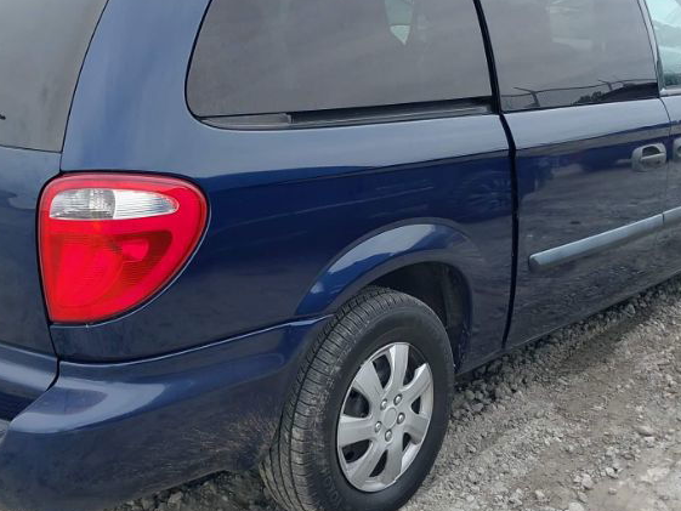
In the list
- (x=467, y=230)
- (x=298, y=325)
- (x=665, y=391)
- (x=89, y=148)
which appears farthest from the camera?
(x=665, y=391)

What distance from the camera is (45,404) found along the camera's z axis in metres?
2.16

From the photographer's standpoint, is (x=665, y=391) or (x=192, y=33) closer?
(x=192, y=33)

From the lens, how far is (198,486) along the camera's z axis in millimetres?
3131

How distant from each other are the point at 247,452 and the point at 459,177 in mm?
1030

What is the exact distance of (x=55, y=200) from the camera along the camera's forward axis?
2092 millimetres

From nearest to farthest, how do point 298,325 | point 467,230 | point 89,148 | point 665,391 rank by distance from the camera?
point 89,148
point 298,325
point 467,230
point 665,391

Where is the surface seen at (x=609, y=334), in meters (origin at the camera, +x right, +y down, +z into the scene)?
(1.26, 0.37, 4.45)

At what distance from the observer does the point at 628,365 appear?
4123mm

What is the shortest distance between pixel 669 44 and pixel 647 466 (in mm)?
1782

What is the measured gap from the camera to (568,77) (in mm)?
3380

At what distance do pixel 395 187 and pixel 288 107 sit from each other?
0.41 meters

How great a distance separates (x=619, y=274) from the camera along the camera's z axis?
3.80 metres

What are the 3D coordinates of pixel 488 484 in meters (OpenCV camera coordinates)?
(0.50, 0.77, 3.19)

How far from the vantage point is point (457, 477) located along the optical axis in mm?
3228

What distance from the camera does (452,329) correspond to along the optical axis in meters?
3.16

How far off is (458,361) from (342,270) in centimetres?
82

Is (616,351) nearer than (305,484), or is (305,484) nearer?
(305,484)

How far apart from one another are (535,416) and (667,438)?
1.57 ft

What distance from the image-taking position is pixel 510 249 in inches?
124

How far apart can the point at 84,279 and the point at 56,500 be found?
542 millimetres

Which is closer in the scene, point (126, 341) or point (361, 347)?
point (126, 341)

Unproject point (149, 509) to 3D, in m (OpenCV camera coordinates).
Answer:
(-0.61, 0.81, 2.99)
